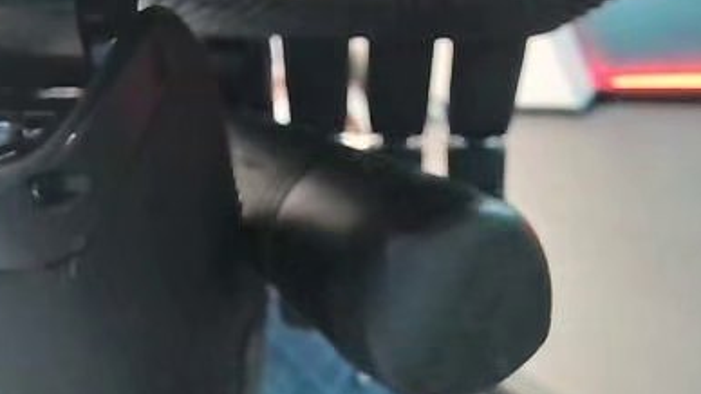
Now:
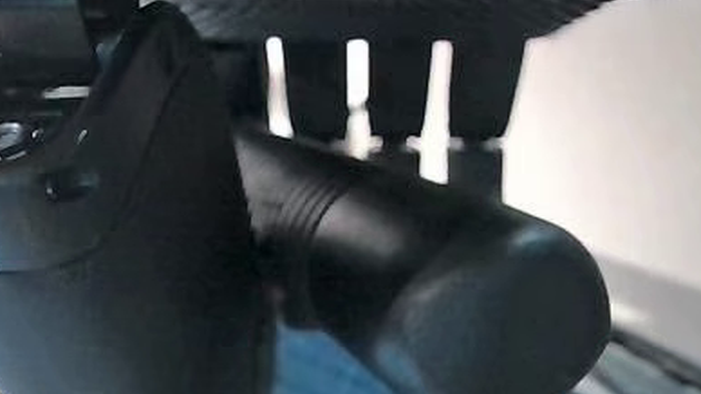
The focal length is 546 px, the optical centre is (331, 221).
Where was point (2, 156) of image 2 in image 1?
on the gripper
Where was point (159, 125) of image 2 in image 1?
on the gripper
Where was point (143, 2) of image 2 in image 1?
on the gripper
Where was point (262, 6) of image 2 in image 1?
on the gripper
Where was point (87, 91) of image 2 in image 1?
on the gripper
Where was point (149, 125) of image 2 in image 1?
on the gripper
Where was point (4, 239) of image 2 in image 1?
on the gripper
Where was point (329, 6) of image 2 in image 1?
on the gripper
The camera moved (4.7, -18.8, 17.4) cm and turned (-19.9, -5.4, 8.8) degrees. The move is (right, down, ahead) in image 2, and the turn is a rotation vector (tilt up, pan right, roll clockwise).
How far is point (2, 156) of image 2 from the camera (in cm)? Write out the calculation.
Match in image 1: it moves with the camera, so can't triangulate
Depth by eye ≈ 5.3 cm
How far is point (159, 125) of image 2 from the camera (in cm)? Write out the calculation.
Match in image 1: it moves with the camera, so can't triangulate
Depth by eye ≈ 6.2 cm
